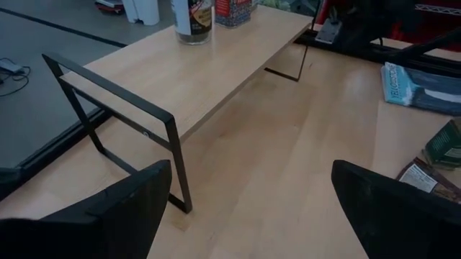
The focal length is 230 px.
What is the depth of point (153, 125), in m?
0.240
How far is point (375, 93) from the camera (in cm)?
53.3
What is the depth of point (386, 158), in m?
0.403
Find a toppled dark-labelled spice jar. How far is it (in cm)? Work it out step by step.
Position in the image: (191, 21)
Edge pixels: (175, 22), (211, 22)
Size in the image = 211 − 175 = 36 px
Actual size ≈ 5.3 cm
Depth = focal length × actual size ÷ size in the image = 230 × 5.3 ÷ 36 = 33.9 cm
